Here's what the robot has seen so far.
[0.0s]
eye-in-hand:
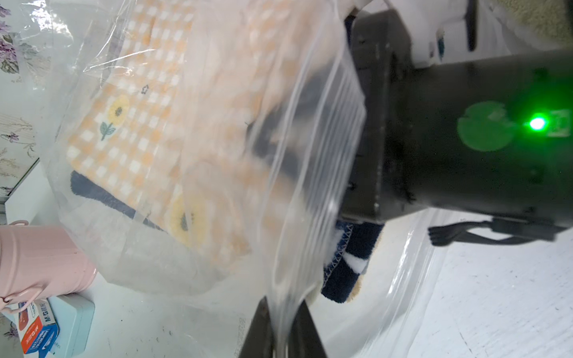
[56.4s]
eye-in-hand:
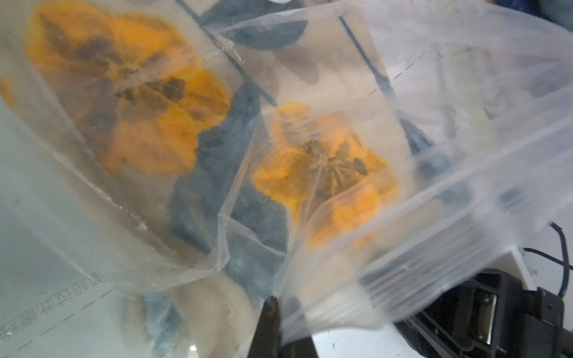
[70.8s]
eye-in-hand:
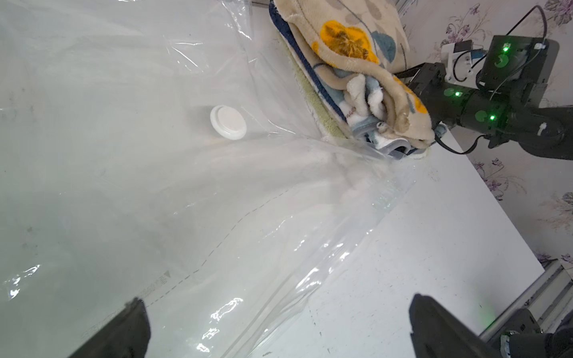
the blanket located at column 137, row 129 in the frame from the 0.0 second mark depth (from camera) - 10.8 in
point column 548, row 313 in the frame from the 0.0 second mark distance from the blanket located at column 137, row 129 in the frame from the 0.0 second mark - 14.8 in
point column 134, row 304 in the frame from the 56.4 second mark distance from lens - 6.5 in
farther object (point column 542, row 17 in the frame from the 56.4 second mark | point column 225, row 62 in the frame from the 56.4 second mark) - point column 542, row 17 in the frame from the 56.4 second mark
